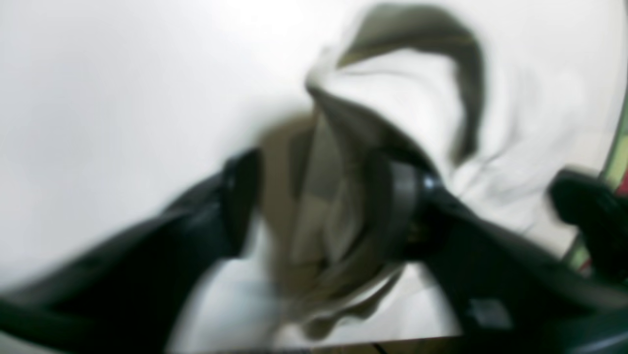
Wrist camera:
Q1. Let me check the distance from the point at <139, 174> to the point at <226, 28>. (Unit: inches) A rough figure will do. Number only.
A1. 3

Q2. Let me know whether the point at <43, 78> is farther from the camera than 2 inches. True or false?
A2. true

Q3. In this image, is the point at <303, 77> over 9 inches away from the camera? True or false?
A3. false

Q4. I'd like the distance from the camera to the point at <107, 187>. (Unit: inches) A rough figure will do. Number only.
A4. 4

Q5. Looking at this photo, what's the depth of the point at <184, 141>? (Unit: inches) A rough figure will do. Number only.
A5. 4

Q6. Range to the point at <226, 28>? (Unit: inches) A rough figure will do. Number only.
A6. 4

